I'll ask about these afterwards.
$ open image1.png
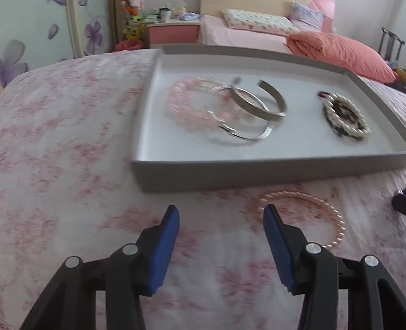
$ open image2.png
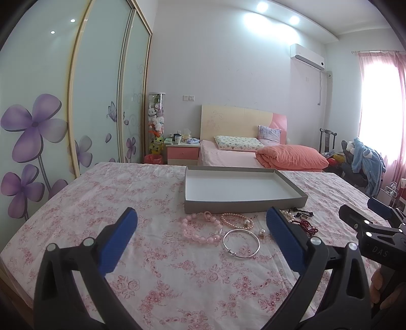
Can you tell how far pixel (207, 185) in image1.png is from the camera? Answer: approx. 14.0 cm
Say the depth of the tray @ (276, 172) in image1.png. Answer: approx. 13.7 cm
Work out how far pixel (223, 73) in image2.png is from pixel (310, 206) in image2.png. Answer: approx. 234.6 cm
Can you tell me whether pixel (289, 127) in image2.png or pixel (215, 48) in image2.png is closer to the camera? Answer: pixel (215, 48) in image2.png
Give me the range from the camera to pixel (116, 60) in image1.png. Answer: approx. 29.0 cm
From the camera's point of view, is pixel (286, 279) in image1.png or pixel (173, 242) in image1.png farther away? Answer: pixel (173, 242) in image1.png
